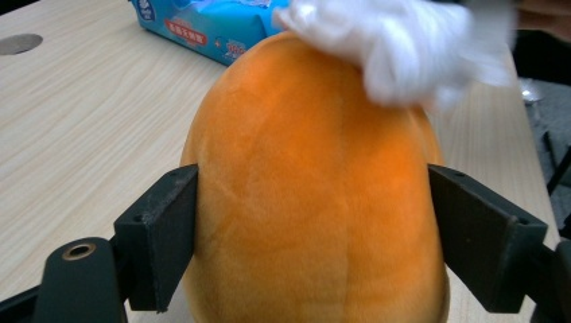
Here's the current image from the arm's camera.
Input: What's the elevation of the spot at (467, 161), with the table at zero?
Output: About 0.0 centimetres
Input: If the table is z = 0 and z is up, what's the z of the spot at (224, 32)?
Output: About 4.0 centimetres
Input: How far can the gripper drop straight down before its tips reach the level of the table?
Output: About 7.3 centimetres
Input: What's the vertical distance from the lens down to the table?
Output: About 16.4 centimetres
